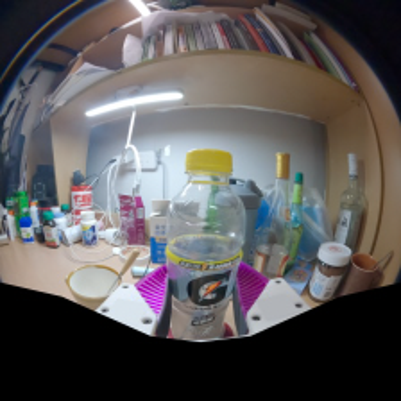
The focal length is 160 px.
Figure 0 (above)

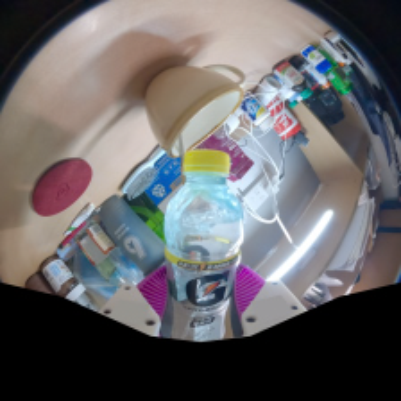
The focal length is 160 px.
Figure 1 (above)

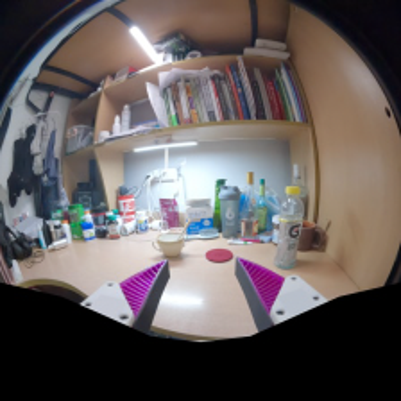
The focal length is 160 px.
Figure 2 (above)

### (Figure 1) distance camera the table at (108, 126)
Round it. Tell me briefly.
13 cm, roughly.

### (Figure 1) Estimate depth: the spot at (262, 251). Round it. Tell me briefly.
Around 65 cm.

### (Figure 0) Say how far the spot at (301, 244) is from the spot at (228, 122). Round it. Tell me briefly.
My estimate is 52 cm.

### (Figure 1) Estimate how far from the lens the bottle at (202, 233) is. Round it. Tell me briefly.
That's 9 cm.

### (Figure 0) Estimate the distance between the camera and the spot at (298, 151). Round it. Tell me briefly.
Around 55 cm.

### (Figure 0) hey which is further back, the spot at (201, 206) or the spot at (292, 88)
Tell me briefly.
I'd go with the spot at (292, 88).

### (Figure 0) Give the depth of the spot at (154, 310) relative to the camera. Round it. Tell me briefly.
That's 7 cm.

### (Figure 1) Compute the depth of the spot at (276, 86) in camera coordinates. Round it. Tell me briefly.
The camera is 29 cm from the spot at (276, 86).

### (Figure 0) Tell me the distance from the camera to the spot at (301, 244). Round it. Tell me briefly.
Roughly 34 cm from the viewpoint.

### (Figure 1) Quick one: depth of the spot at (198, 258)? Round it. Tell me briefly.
9 cm or so.

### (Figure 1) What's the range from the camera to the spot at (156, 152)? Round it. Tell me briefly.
Around 29 cm.

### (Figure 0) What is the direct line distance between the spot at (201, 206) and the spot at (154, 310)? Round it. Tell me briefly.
That's roughly 7 cm.

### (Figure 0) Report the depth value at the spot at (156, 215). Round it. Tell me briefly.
Roughly 37 cm.

